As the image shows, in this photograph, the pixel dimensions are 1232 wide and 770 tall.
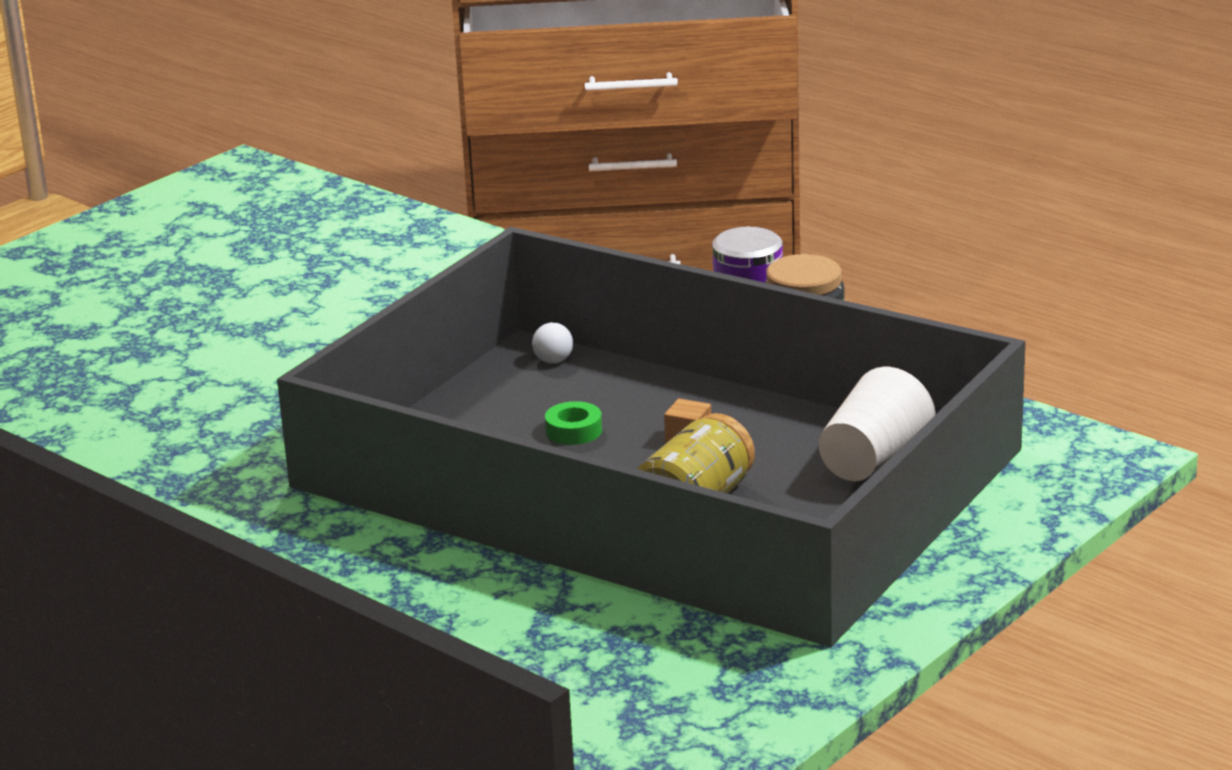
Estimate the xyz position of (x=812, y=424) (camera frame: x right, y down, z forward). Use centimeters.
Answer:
(19.8, 4.0, 259.1)

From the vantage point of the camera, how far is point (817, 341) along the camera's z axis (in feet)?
8.529

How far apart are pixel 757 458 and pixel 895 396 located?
0.511ft

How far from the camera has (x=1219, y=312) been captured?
429.4 cm

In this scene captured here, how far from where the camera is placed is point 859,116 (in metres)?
5.136

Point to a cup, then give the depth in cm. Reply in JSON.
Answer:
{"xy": [874, 423], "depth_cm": 244.1}

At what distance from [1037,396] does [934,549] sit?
5.673ft

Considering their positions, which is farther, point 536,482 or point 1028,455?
point 1028,455

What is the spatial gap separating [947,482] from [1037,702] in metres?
1.013

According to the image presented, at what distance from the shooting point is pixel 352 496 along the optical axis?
248.6 centimetres

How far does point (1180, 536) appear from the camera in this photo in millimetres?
3665

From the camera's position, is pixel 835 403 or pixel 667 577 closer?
pixel 667 577

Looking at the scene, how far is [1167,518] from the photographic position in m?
3.711

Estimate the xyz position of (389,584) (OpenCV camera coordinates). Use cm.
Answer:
(-20.8, 18.3, 236.0)

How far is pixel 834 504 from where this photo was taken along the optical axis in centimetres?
244.9

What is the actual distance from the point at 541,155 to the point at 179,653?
6.228 feet

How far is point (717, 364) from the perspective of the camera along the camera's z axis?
8.800 ft

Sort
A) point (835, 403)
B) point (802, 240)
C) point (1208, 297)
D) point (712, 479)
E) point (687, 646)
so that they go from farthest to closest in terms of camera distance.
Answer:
point (802, 240)
point (1208, 297)
point (835, 403)
point (712, 479)
point (687, 646)
